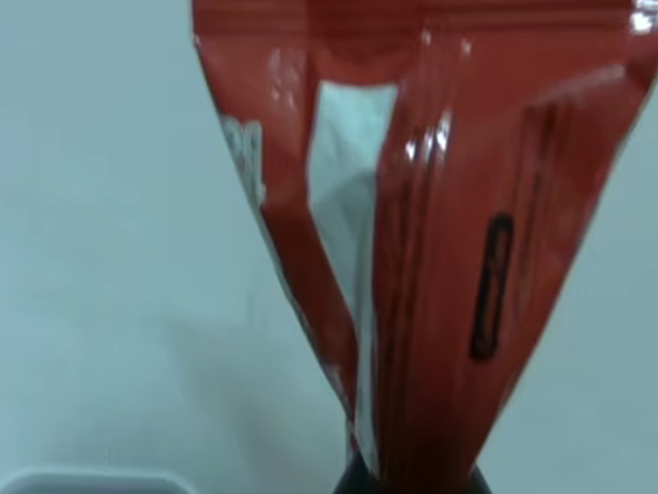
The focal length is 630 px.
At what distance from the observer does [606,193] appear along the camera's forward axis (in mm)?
244

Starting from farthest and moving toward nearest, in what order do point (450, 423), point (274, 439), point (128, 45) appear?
point (274, 439)
point (128, 45)
point (450, 423)

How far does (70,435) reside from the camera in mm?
285

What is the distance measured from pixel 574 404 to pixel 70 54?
0.823 ft

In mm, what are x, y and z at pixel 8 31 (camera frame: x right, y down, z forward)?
(-105, -71, 225)

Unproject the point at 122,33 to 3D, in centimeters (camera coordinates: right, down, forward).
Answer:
(-6.9, -7.2, 22.5)

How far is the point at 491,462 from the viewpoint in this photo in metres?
0.291

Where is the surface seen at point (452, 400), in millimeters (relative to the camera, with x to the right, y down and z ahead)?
(14, 17, 67)

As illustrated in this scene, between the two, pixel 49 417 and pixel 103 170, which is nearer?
pixel 103 170

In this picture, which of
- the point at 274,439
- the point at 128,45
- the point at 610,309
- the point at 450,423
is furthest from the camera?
the point at 274,439

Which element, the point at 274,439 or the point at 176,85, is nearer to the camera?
the point at 176,85

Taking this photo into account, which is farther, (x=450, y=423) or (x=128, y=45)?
(x=128, y=45)

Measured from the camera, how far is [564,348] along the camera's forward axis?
0.269 metres

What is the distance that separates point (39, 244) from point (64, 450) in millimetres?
98

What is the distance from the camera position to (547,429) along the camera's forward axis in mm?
285

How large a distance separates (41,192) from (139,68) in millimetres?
60

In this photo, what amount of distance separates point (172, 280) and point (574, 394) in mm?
185

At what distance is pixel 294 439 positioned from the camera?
286mm

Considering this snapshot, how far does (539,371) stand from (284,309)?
0.118m

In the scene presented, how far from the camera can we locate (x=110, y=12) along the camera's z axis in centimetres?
22.2

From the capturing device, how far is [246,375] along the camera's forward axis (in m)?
0.273

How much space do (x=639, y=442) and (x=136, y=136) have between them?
0.265m

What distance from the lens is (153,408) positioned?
280mm
